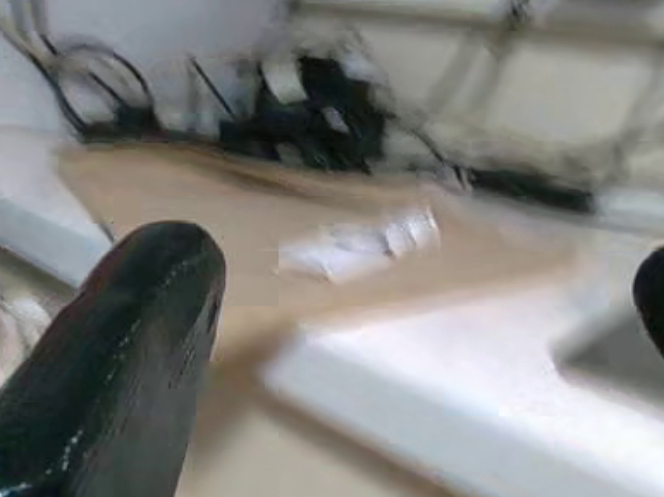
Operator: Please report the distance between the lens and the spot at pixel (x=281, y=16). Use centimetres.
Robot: Approx. 102 cm
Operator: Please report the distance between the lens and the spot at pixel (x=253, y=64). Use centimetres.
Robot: Approx. 97 cm
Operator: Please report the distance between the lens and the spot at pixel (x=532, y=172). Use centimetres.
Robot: Approx. 83 cm
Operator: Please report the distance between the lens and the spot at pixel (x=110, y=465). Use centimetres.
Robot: Approx. 7 cm
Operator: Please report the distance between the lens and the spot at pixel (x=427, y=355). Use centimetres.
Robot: Approx. 33 cm
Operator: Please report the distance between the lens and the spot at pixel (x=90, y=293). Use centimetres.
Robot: Approx. 8 cm
